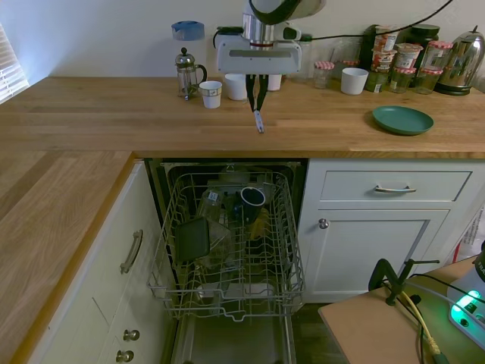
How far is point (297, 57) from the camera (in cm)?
70.1
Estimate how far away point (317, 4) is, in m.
0.570
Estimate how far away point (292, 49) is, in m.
0.692
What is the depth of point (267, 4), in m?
0.511
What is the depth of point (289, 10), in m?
0.514
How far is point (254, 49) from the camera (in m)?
0.687
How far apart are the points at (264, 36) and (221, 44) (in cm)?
9.7
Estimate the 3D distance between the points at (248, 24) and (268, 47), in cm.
6.6
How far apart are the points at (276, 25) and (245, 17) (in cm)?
6.7
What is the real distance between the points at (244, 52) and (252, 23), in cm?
6.7
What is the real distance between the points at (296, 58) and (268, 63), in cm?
6.6
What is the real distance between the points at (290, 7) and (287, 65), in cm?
20.9
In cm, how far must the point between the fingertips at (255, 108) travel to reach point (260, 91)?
5.0
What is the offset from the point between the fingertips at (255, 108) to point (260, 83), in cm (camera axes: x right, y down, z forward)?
1.1, -4.8, -4.7
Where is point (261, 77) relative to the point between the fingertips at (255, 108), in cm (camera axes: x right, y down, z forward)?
1.2, -6.0, -5.6
